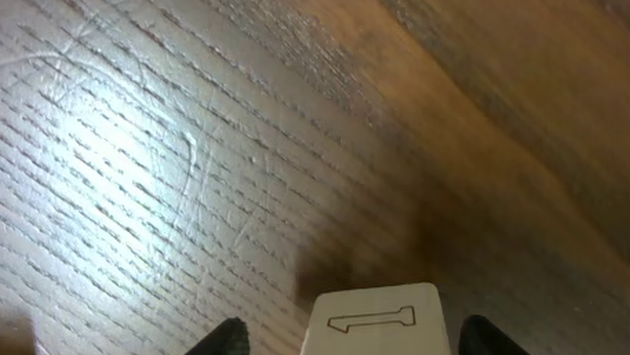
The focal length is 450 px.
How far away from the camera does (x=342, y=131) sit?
0.100m

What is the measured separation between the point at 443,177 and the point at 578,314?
48 millimetres

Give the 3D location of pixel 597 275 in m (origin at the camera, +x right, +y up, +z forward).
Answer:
(0.067, -0.023, 0.100)

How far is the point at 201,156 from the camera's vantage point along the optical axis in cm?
10.6

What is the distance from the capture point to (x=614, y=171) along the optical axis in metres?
0.094

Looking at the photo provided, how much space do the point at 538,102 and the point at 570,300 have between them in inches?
1.91

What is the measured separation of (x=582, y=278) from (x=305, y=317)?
0.222 feet

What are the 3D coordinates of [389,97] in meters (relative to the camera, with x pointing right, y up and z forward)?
(0.016, 0.017, 0.097)

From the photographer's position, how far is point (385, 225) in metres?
0.104

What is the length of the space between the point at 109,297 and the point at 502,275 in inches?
3.92

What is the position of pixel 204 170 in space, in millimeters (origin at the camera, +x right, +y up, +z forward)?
(-25, 2, 107)

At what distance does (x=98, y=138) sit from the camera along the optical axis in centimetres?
10.9

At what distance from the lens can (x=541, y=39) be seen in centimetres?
8.9

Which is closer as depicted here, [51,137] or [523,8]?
[523,8]

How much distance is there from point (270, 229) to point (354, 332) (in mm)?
32

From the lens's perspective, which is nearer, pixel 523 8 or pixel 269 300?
pixel 523 8

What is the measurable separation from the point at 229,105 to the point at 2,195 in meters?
0.063

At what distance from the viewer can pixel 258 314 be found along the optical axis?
0.376ft

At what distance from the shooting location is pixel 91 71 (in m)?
0.105

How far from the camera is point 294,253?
0.109m
